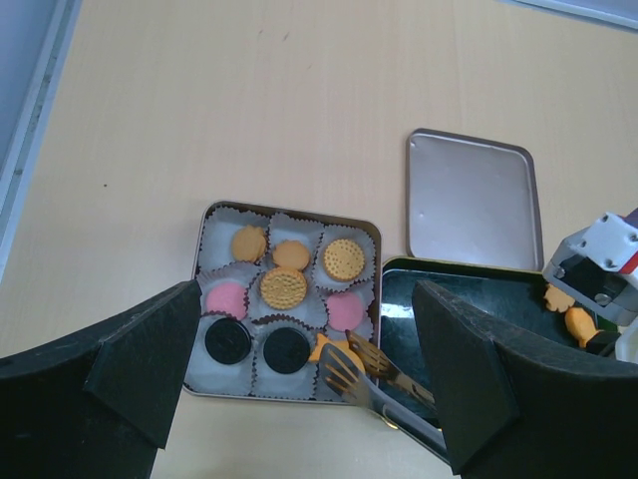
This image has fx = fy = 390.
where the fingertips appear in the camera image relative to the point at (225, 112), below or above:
below
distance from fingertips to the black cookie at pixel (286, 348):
10.1 inches
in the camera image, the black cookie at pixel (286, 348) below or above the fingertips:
below
